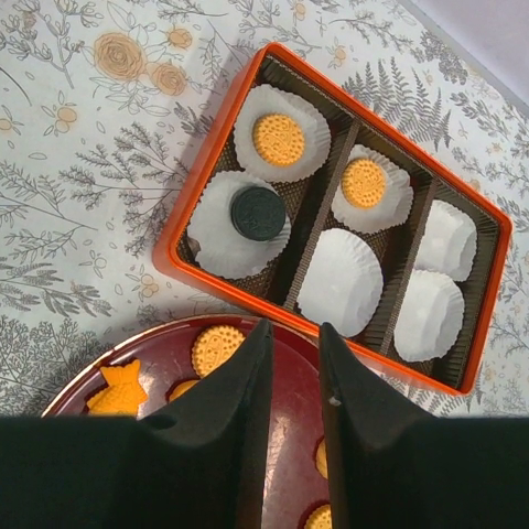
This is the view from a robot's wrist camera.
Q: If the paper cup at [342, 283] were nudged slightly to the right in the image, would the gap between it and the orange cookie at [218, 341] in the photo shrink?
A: no
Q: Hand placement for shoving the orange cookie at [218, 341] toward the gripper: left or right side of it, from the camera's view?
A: left
